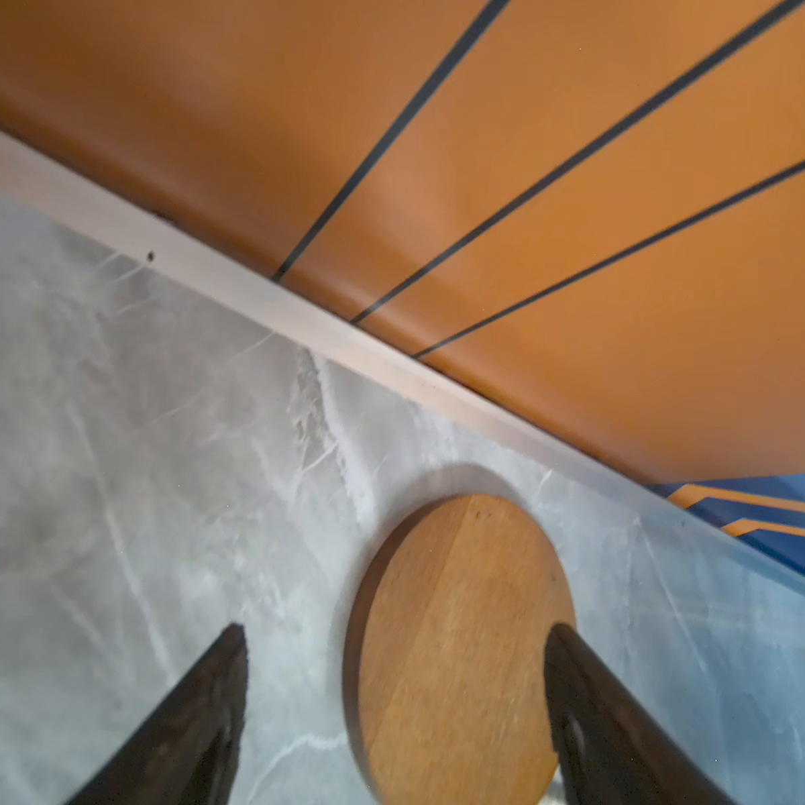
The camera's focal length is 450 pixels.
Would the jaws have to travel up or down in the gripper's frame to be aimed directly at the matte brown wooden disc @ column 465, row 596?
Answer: Down.
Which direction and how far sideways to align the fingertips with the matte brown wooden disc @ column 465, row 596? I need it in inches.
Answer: 1.0 in to the right.
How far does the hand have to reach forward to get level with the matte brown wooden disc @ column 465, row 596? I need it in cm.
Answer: 5.7 cm.
